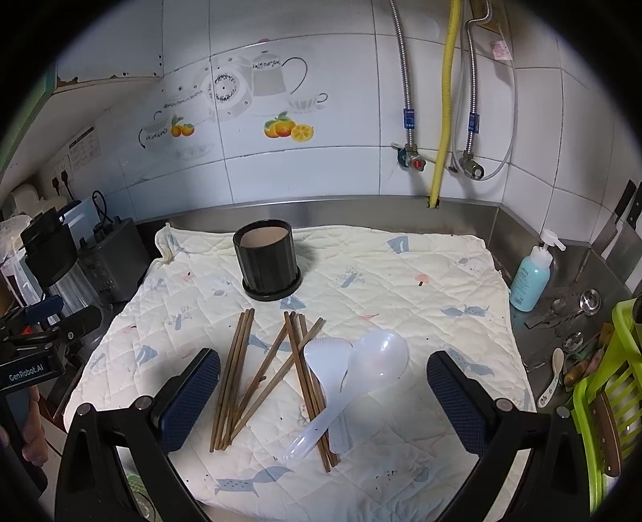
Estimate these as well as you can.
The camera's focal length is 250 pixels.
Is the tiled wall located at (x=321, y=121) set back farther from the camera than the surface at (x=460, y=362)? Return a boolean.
True
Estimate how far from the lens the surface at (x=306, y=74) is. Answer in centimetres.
About 35.0 centimetres
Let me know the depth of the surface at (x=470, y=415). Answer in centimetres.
About 6.4 centimetres
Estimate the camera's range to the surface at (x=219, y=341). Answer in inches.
About 14.2 inches
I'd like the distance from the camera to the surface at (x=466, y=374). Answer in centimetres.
About 27.8 centimetres
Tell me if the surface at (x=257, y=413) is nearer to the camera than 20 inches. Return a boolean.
True
